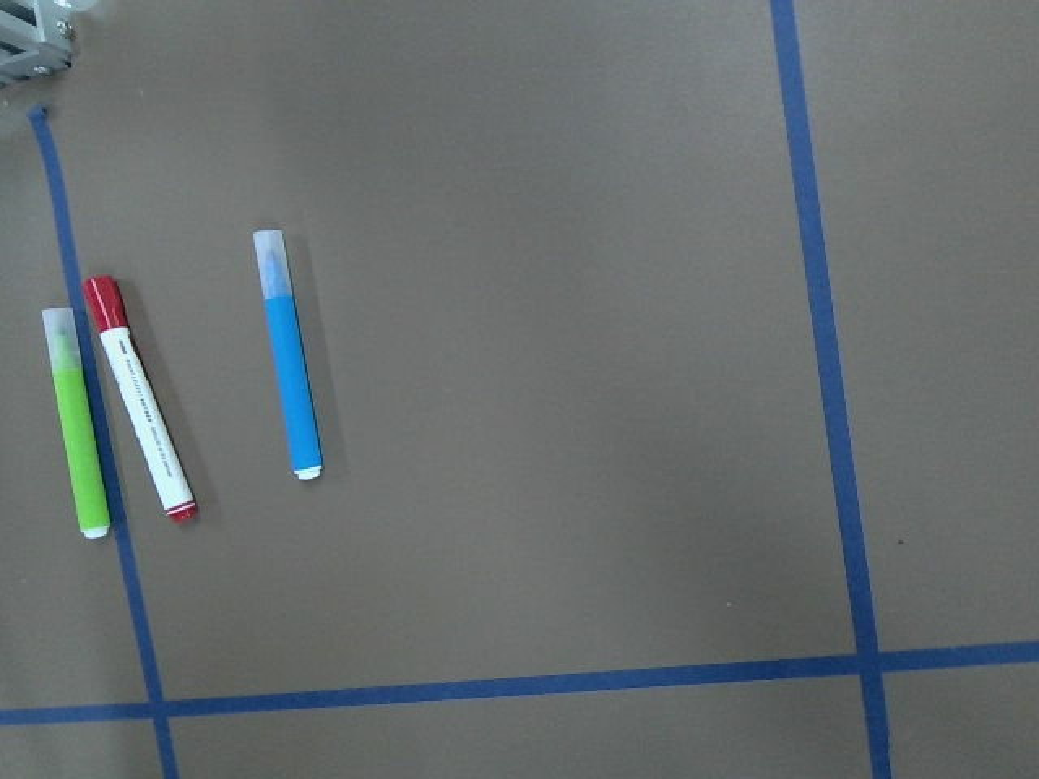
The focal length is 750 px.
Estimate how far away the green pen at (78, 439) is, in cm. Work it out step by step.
Physical size ≈ 13.3 cm
Edge pixels: (56, 309), (96, 538)
Apparent size = sqrt((96 - 56)^2 + (538 - 309)^2) = 232 px
Distance from the camera = focal length * physical size / apparent size = 750 * 13.3 / 232 = 43.0 cm
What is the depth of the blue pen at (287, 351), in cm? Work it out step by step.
Physical size ≈ 13.3 cm
Edge pixels: (268, 231), (309, 479)
Apparent size = sqrt((309 - 268)^2 + (479 - 231)^2) = 251 px
Distance from the camera = focal length * physical size / apparent size = 750 * 13.3 / 251 = 39.7 cm
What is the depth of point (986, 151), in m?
0.332
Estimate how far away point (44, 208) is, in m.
0.432
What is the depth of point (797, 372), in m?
0.355
